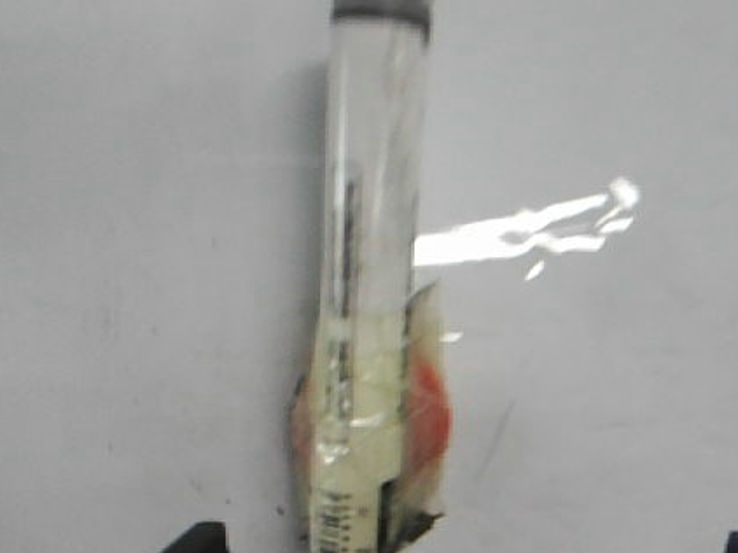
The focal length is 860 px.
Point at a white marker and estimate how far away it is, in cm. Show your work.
Pixel: (382, 14)
Opposite edges: (313, 365), (404, 371)
Size in pixels = √((404 - 313)² + (371 - 365)²) = 91 px
True size ≈ 1.6 cm
Depth = focal length × true size / size in pixels = 860 × 1.6 / 91 = 15.1 cm
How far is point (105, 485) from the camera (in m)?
0.169
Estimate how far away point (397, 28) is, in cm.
14.1
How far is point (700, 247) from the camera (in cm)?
18.3
